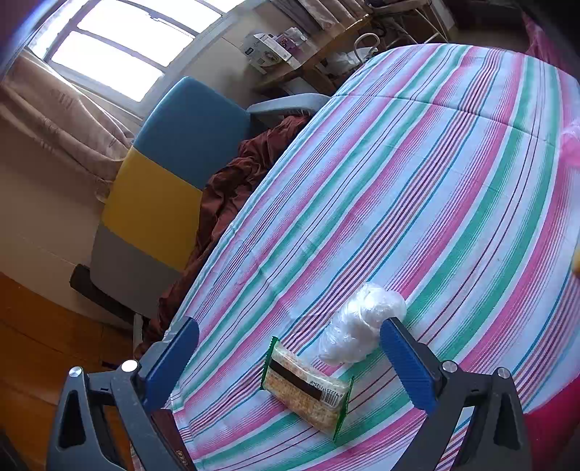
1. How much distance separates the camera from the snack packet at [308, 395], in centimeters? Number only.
15.5
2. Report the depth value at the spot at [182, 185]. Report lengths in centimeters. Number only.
79.2
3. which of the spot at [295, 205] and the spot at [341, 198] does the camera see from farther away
spot at [295, 205]
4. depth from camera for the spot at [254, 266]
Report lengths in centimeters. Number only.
31.6
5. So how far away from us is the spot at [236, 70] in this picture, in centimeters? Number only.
86.2
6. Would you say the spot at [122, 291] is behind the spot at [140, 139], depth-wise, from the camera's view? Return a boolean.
True
